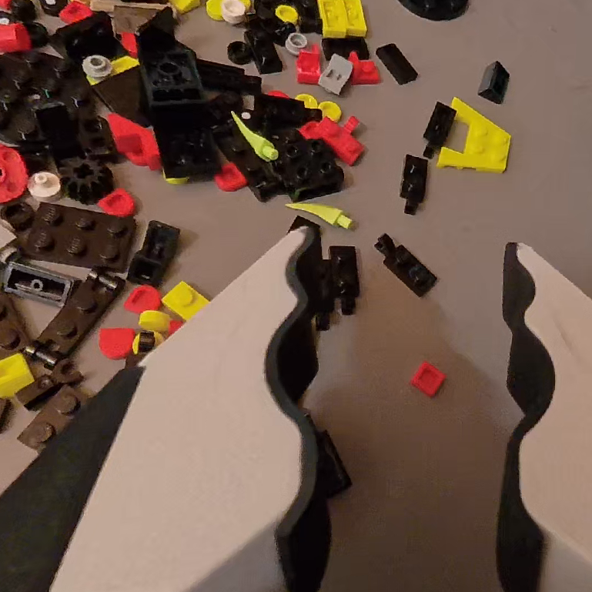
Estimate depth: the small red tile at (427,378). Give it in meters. About 0.179m.
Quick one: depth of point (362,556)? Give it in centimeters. About 15.9cm.
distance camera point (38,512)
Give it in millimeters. About 79mm.
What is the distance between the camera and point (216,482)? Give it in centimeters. About 7.9cm.
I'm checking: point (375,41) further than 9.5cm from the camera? Yes.
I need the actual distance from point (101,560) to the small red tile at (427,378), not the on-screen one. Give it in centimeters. About 12.2cm.
